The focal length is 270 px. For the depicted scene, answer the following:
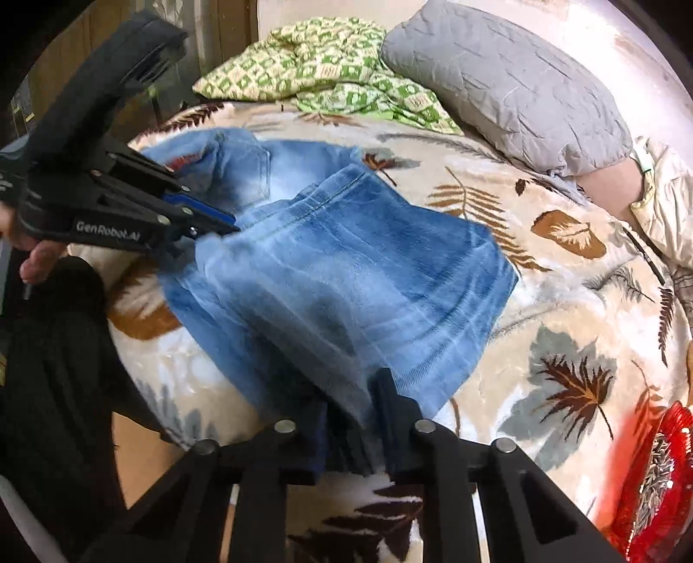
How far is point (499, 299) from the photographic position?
0.152 m

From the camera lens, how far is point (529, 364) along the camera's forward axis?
0.154 metres

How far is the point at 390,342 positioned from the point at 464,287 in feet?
0.193

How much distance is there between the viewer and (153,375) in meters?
0.157

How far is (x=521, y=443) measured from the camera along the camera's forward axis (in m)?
0.130

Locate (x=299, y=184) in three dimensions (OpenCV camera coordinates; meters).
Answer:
(-0.048, -0.113, 0.228)

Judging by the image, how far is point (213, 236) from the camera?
0.141 metres

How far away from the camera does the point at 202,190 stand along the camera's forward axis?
0.672ft

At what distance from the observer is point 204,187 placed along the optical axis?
206 mm

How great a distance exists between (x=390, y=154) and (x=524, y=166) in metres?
0.266

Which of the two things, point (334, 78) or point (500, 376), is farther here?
point (334, 78)

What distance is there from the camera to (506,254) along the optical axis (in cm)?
23.2

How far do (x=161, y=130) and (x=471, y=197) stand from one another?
645 mm

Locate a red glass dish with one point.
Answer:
(658, 476)

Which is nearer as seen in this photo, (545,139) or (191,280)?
(191,280)

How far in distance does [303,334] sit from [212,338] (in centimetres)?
6.0

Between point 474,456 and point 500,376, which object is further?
point 500,376

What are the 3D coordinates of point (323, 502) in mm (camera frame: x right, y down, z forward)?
(-15, 111, 120)

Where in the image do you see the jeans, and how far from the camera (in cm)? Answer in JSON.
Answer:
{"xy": [346, 282], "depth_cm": 14.5}
